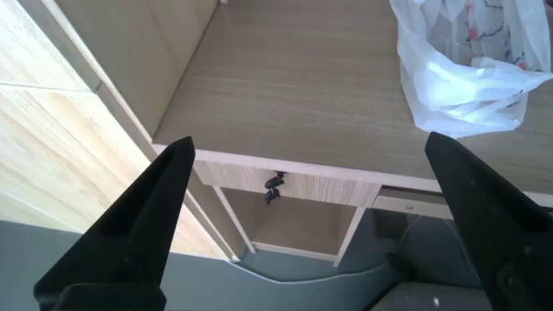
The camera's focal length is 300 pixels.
The z-distance from the camera to the spot at (193, 57) is 18.8 inches.
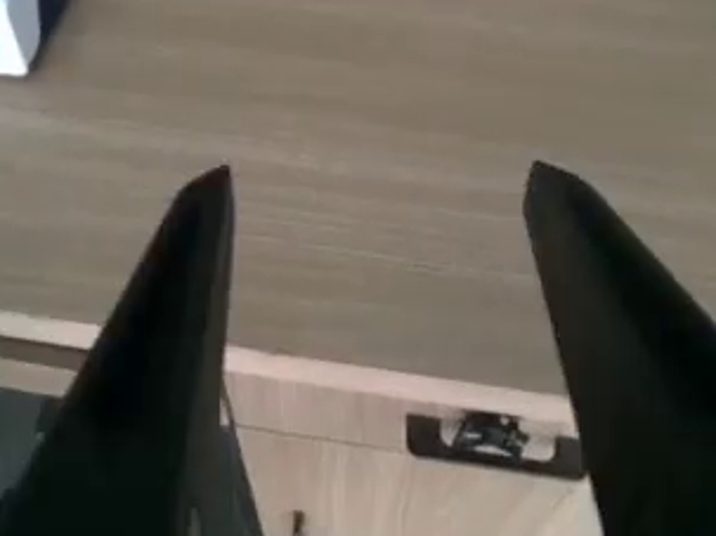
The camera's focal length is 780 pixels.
The z-distance from the camera to the spot at (518, 452) is 18.0 inches.
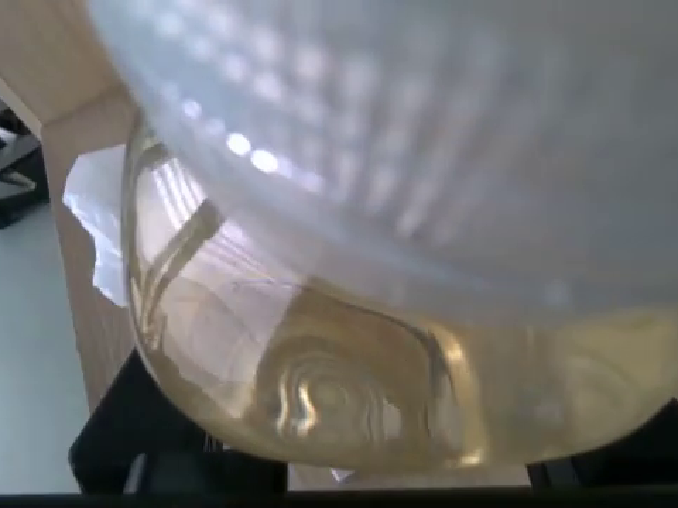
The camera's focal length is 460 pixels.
The z-distance from the camera to the spot at (14, 459) is 50.5 inches.
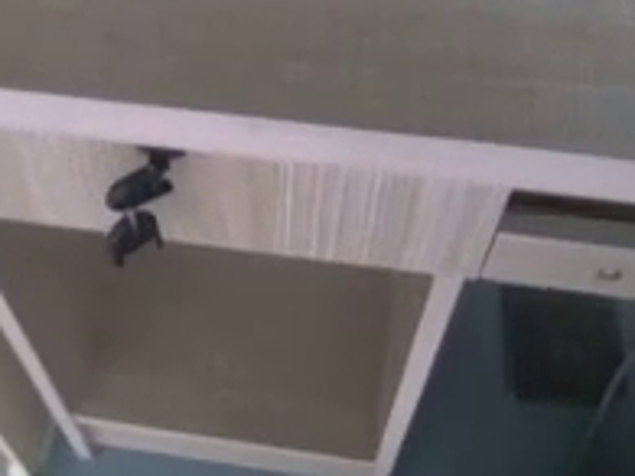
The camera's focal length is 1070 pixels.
The z-distance from the camera to the spot at (265, 324) is 36.6 inches.
